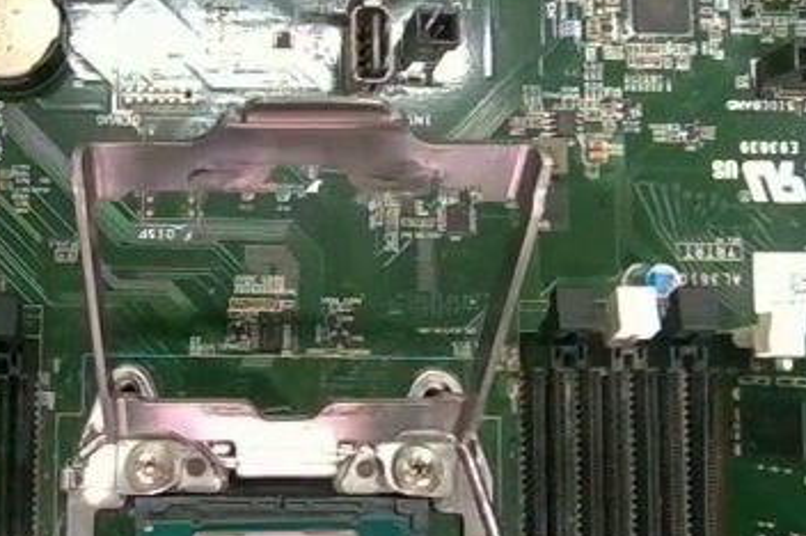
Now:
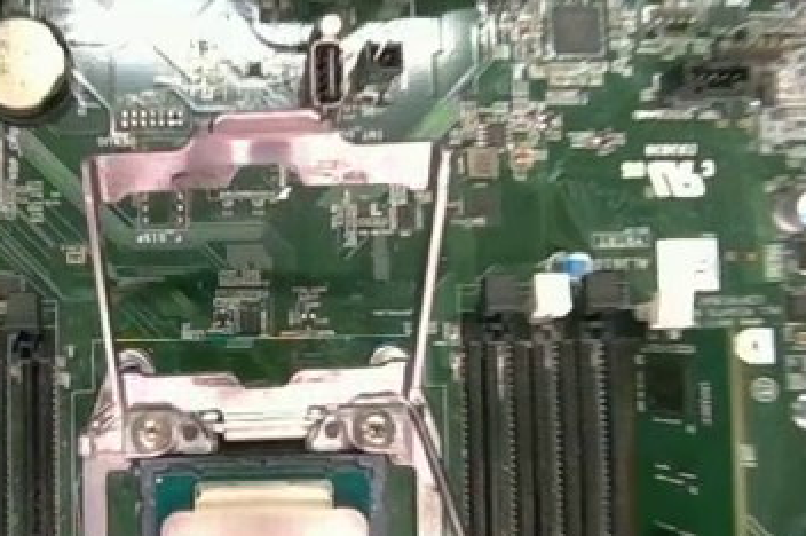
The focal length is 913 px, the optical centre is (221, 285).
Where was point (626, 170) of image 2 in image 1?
[717, 170]
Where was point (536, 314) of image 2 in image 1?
[618, 336]
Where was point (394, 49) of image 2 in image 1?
[449, 19]
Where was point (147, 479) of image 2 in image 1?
[141, 523]
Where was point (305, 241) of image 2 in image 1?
[338, 243]
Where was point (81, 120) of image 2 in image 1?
[77, 93]
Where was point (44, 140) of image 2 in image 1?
[33, 116]
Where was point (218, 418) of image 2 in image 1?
[230, 450]
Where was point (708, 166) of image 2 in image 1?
out of view
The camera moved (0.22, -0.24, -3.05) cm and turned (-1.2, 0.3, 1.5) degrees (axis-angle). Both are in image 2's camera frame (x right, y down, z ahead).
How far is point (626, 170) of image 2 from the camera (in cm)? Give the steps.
Same point in image 1: (717, 170)
Lens distortion: small
Without the rotation = (717, 170) rotated by (1.2, -0.3, -1.5) degrees = (709, 138)
Disparity in x = 709 - 626 = 83 px
Pixels from centre = 709 - 221 = 488 px
Depth = (focal length * move right - pixels from centre * move ahead) / disparity = (913 * 0.22 - 488 * (-3.05)) / 83 = (200.86 - (-1488.4)) / 83 = 1689.26 / 83 = 20.4 cm
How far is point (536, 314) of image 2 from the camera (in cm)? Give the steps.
Same point in image 1: (618, 336)
Lens distortion: small
Without the rotation = (618, 336) rotated by (1.2, -0.3, -1.5) degrees = (613, 306)
Disparity in x = 613 - 536 = 77 px
Pixels from centre = 613 - 221 = 392 px
Depth = (focal length * move right - pixels from centre * move ahead) / disparity = (913 * 0.22 - 392 * (-3.05)) / 77 = (200.86 - (-1195.6)) / 77 = 1396.46 / 77 = 18.1 cm
